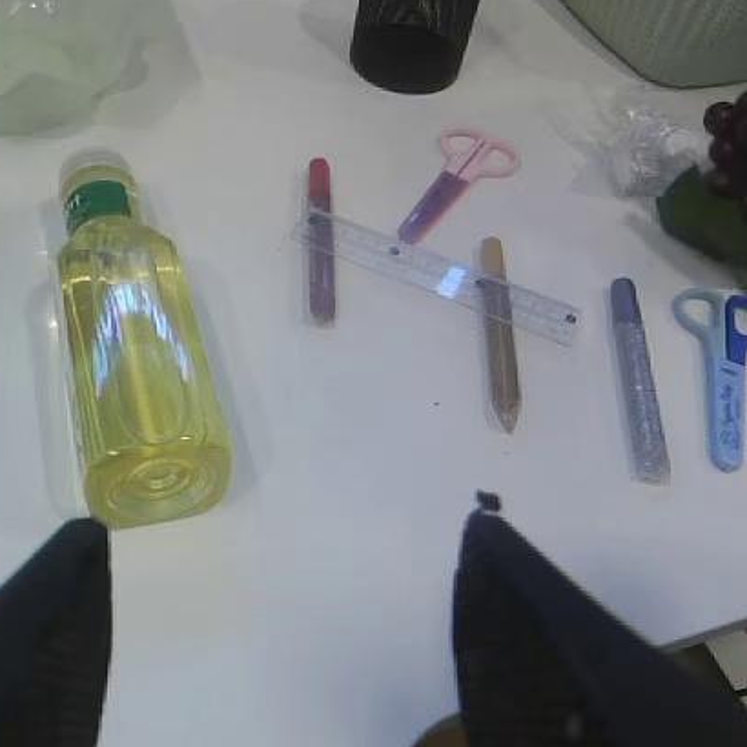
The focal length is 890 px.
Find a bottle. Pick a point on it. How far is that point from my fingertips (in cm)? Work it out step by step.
Where the fingertips would meet: at (284, 578), depth ≈ 12.0 cm
Bottle: at (153, 436), depth ≈ 35.9 cm
Ahead = object depth - fingertip depth = 35.9 - 12.0 = 23.9 cm
Right of the fingertips ≈ -4.8 cm
Down from the fingertips ≈ 0.6 cm
Total distance = sqrt(ahead^2 + right^2 + down^2) = sqrt(23.9^2 + (-4.8)^2 + 0.6^2) = 24.4 cm
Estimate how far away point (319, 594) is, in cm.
37.6
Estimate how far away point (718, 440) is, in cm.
44.2
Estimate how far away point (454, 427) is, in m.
0.438
